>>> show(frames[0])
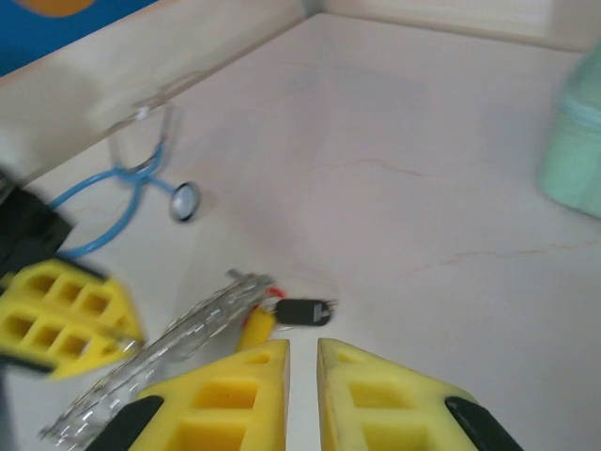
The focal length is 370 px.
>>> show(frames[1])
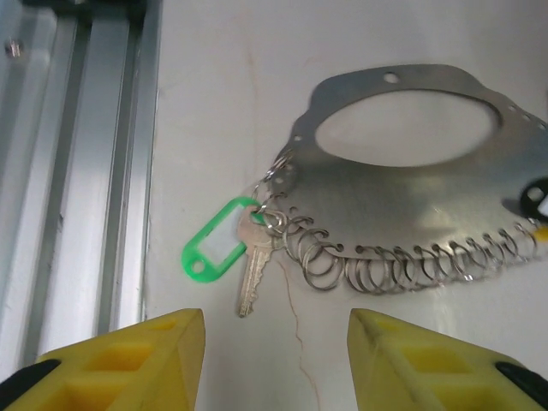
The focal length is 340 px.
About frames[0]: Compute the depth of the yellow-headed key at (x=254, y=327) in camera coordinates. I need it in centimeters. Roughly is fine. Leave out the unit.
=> 30
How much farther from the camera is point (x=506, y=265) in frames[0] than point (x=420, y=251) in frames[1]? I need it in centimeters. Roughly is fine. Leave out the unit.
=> 12
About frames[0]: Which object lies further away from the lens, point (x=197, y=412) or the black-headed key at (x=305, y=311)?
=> black-headed key at (x=305, y=311)
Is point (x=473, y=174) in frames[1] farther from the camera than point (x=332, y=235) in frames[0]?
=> nope
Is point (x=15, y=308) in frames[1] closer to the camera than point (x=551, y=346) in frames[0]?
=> yep
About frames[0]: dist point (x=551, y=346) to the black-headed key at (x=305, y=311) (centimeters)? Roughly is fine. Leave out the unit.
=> 17
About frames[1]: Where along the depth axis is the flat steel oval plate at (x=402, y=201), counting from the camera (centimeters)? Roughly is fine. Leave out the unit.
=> 18
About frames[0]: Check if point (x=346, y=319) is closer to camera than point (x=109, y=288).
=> nope
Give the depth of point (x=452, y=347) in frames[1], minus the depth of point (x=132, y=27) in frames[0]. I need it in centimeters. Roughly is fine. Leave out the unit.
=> -54
